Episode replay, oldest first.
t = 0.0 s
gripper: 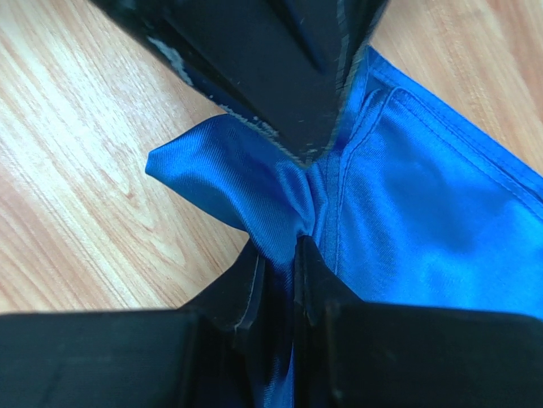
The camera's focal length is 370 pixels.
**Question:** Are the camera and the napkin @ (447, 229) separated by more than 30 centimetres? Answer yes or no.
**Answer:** no

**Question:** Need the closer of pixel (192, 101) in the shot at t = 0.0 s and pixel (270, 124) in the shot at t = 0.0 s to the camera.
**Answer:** pixel (270, 124) in the shot at t = 0.0 s

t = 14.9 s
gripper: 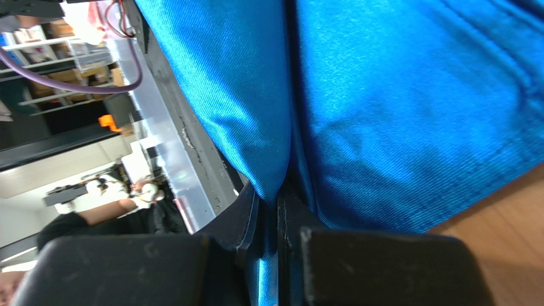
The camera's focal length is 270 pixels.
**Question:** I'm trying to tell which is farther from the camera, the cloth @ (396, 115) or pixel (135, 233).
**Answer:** pixel (135, 233)

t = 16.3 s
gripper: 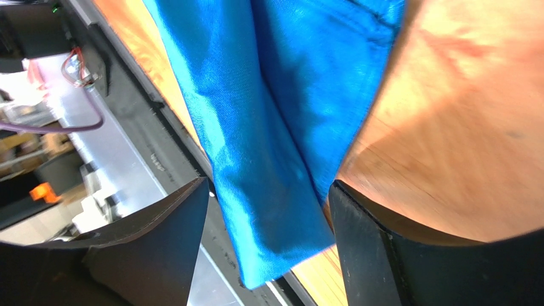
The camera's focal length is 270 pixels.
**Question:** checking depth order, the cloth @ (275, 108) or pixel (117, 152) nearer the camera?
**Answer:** the cloth @ (275, 108)

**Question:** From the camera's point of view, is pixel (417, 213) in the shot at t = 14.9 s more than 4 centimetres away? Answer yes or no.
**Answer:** yes

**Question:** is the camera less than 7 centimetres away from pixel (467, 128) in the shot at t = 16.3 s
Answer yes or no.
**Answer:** no

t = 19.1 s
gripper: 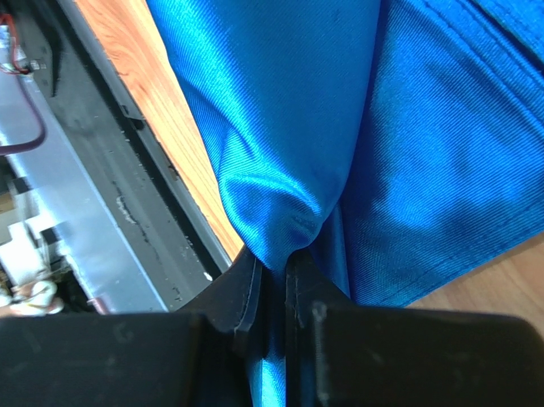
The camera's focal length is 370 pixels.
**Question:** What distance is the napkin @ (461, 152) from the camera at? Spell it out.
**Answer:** ten centimetres

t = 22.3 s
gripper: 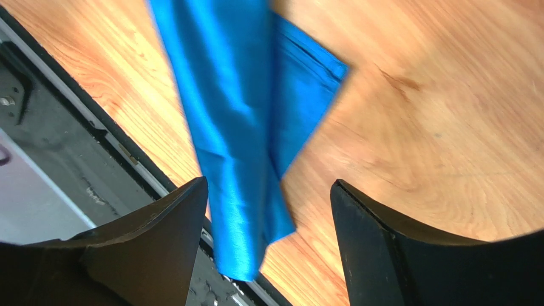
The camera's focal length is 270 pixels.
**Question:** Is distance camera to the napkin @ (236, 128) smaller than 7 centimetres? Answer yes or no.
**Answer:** no

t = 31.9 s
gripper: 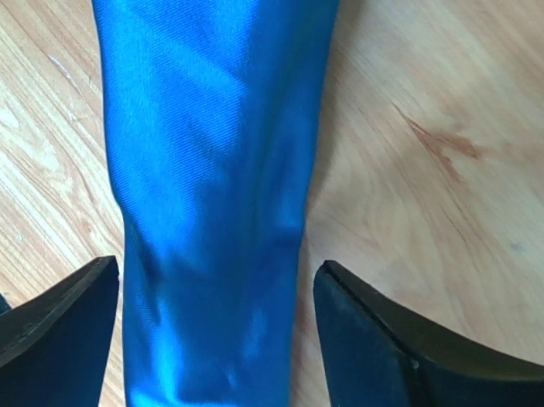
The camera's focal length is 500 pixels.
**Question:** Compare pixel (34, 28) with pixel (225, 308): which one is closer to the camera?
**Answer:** pixel (225, 308)

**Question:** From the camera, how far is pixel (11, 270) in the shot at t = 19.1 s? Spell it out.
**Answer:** eighty-eight centimetres

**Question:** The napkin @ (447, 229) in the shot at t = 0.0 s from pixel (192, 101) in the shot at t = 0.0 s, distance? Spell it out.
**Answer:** thirteen centimetres

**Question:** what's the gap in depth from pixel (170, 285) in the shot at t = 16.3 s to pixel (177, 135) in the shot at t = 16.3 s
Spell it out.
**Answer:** twenty-one centimetres

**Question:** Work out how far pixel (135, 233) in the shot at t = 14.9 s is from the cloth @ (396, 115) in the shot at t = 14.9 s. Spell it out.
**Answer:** one hundred seventeen centimetres

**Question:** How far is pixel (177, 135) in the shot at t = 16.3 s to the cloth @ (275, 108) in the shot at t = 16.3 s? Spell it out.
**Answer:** eighteen centimetres

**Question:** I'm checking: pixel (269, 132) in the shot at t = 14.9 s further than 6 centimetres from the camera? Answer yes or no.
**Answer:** yes

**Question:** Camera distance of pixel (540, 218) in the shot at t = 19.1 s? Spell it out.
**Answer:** nine centimetres

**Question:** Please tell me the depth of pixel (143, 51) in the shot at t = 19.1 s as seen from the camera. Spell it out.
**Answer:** twenty centimetres

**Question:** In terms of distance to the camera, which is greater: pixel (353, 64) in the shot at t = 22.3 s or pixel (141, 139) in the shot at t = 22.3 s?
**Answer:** pixel (141, 139) in the shot at t = 22.3 s

